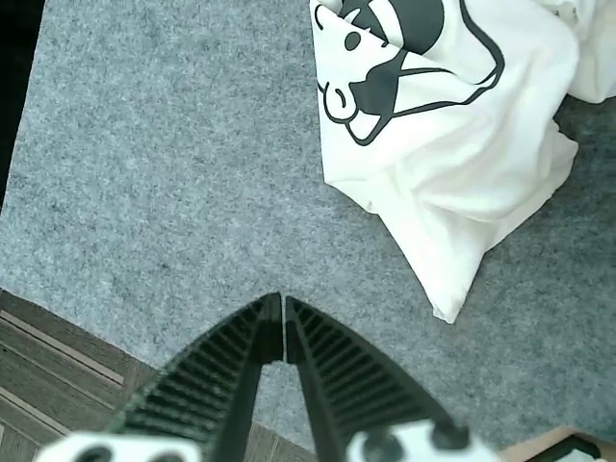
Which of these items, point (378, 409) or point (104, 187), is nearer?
point (378, 409)

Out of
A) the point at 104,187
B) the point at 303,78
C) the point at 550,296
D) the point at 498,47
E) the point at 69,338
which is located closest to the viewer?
the point at 498,47

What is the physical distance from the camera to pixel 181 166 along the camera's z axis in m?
0.310

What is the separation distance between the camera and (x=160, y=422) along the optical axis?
8.0 cm

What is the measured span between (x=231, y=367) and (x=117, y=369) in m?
1.270

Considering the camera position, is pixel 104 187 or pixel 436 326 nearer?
pixel 436 326

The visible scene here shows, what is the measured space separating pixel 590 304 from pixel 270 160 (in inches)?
8.10

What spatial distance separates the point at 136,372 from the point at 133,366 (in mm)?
18

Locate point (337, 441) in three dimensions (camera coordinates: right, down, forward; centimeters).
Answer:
(0.5, 3.6, 7.6)

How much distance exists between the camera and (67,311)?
1.150 feet

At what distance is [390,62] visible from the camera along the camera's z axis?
0.206 m

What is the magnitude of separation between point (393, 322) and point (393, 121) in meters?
0.126

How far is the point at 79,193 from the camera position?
338 mm

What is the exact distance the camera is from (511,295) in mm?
251

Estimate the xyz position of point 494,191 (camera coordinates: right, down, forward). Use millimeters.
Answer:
(92, -20, 212)

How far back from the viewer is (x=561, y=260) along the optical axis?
0.242 metres

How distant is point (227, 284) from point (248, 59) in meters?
0.153

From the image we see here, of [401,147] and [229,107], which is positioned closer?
[401,147]

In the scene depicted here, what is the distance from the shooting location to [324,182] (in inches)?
10.99

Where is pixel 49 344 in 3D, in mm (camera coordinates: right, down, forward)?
(-752, 330, 1280)

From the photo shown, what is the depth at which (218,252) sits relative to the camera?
30.7 cm

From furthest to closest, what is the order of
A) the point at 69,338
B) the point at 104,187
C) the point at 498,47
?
1. the point at 69,338
2. the point at 104,187
3. the point at 498,47

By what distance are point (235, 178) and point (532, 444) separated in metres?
0.244
